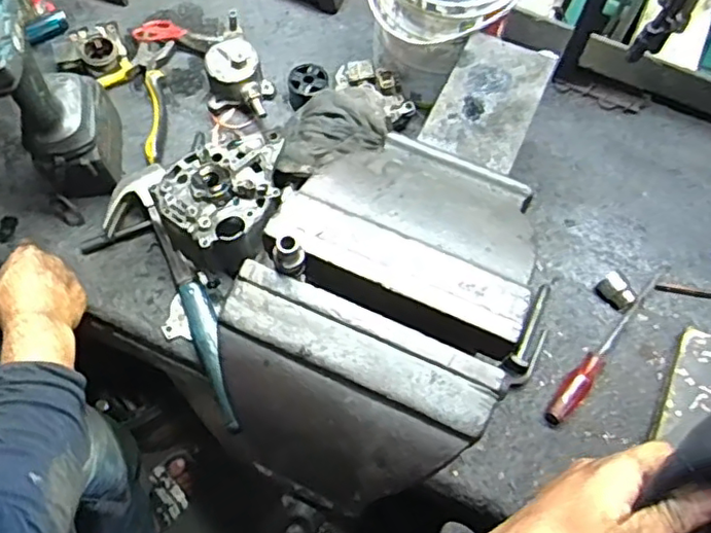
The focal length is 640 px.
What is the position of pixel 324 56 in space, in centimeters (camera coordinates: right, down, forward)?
(-4.4, -29.8, 91.3)

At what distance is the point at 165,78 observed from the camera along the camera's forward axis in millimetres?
880

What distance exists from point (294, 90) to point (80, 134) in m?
0.268

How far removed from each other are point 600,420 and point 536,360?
92 mm

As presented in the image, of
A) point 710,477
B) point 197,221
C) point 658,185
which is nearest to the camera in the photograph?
point 710,477

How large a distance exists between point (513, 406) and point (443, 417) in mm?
303

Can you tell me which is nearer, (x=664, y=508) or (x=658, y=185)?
(x=664, y=508)

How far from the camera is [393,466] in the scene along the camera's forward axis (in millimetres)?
434

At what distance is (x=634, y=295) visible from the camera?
754 millimetres

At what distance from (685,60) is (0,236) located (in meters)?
1.121

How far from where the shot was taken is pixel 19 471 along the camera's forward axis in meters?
0.471

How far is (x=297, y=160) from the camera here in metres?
0.775

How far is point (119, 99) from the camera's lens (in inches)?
34.34

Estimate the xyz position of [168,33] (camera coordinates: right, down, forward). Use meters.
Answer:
(-0.259, -0.323, 0.892)

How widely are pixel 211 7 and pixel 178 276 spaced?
17.56 inches

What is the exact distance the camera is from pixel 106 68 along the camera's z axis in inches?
34.23

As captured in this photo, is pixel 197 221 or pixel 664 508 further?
pixel 197 221

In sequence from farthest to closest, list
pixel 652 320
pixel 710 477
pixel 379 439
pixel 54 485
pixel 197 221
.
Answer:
pixel 652 320
pixel 197 221
pixel 54 485
pixel 379 439
pixel 710 477

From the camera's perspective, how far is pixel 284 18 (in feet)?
3.074

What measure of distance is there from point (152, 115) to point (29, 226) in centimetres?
21.1

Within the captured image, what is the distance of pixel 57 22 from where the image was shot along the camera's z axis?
894 mm

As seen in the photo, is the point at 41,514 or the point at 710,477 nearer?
the point at 710,477

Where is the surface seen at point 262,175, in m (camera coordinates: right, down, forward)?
(-0.104, -0.102, 0.720)
